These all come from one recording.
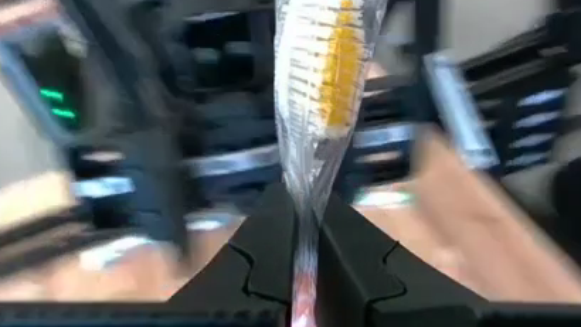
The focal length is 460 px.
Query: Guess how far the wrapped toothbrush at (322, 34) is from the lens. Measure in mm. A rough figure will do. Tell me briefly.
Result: Depth: 89 millimeters.
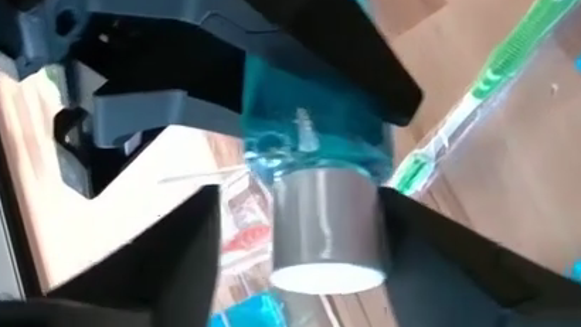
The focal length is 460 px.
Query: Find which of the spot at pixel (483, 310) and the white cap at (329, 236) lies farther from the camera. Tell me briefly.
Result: the white cap at (329, 236)
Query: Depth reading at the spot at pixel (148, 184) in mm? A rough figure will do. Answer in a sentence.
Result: It's roughly 378 millimeters from the lens.
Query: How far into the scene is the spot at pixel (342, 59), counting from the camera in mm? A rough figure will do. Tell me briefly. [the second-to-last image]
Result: Somewhere near 90 millimeters.
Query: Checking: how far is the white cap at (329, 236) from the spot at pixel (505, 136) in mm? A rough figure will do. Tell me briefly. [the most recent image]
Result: Somewhere around 151 millimeters.
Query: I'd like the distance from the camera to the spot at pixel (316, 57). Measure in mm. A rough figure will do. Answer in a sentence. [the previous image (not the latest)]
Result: It's 91 millimeters away.
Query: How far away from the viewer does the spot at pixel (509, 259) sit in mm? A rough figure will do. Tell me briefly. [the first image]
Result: Maybe 493 millimeters.
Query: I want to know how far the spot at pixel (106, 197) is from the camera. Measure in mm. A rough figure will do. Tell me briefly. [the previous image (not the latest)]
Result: Estimated at 235 millimeters.
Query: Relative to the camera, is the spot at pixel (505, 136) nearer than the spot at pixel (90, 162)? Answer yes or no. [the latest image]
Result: no
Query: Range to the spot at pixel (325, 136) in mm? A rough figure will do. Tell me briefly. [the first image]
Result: Somewhere near 94 millimeters.
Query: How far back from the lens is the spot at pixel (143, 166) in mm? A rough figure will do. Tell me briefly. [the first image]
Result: Around 208 millimeters.
